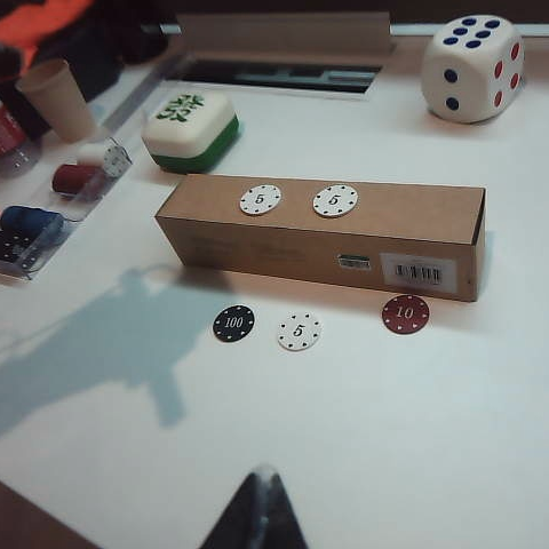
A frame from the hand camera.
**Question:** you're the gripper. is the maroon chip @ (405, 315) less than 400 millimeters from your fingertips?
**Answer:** yep

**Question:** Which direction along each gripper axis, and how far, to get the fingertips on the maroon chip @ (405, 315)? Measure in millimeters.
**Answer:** right: 80 millimeters, down: 172 millimeters and forward: 287 millimeters

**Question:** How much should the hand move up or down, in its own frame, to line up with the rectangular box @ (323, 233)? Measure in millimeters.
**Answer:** down: 113 millimeters

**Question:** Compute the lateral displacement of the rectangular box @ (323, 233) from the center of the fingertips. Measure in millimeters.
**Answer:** right: 11 millimeters

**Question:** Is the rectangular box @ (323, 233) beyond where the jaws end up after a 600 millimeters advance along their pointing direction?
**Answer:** nope

